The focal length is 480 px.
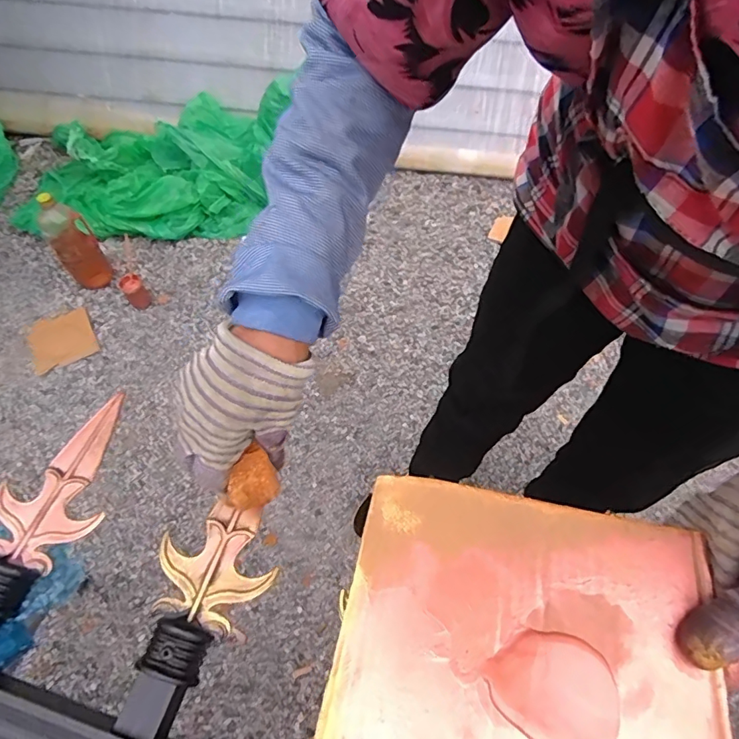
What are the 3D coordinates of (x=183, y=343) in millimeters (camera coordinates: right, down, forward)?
(-455, -63, 1178)

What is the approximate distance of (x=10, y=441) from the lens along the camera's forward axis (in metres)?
1.037

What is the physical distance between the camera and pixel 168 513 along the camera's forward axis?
970mm

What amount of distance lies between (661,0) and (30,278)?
57.27 inches

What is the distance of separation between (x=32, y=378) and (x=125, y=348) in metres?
0.211

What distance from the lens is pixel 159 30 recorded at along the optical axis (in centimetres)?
135.7

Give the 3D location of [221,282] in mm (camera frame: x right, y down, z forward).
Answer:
(-396, -234, 1284)

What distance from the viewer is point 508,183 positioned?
4.978ft

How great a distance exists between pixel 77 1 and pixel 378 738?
1817 millimetres

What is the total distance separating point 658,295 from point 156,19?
158.4 centimetres

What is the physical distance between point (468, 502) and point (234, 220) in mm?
1254

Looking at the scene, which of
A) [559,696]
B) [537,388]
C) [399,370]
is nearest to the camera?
[559,696]

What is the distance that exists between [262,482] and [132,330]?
1.022m

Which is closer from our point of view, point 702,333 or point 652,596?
point 652,596

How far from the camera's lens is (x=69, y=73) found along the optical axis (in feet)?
4.713

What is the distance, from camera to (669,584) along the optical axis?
244 mm

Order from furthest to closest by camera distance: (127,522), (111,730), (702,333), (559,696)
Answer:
(127,522)
(702,333)
(111,730)
(559,696)

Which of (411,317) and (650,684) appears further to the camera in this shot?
(411,317)

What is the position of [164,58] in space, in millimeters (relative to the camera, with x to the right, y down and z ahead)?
(-596, -902, 1395)

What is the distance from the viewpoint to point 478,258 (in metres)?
1.365

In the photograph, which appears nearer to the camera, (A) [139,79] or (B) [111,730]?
(B) [111,730]

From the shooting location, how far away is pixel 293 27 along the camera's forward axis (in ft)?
4.455

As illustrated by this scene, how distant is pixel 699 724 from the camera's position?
21.3 cm
